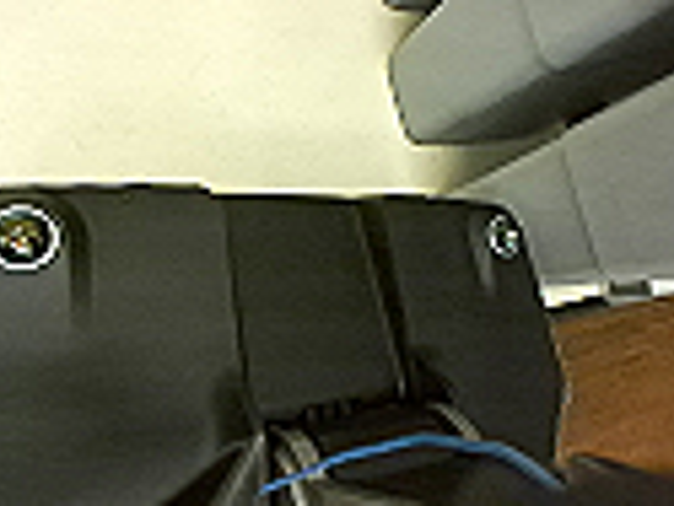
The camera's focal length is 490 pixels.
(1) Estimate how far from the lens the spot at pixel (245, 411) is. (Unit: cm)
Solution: 43.9 cm
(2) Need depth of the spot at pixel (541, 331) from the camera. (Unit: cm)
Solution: 64.2 cm
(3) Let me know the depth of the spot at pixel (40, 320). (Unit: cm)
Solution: 40.1 cm
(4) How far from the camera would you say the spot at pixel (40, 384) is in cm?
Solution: 39.2 cm
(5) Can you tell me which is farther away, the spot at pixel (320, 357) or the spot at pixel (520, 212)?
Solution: The spot at pixel (520, 212)
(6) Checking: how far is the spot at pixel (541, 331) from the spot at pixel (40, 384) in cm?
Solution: 56.4 cm
